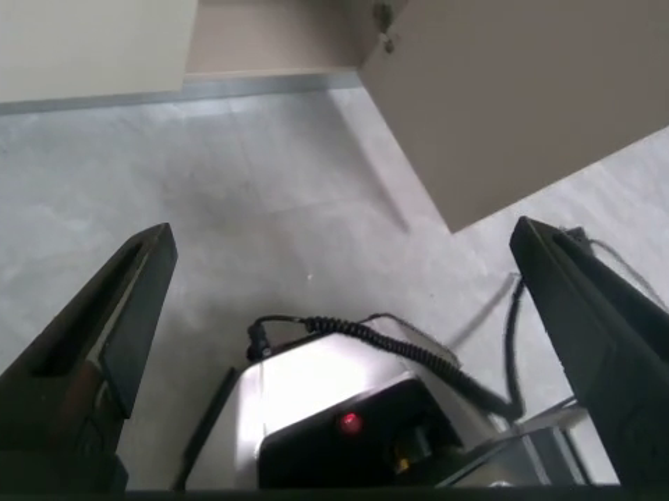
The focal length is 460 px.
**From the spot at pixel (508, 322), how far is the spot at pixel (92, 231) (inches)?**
35.9 in

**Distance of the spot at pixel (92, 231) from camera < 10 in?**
no

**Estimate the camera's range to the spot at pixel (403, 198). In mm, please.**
1057 mm

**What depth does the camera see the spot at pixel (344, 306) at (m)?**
0.913 m

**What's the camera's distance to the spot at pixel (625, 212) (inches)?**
54.1 in

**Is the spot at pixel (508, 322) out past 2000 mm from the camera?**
no

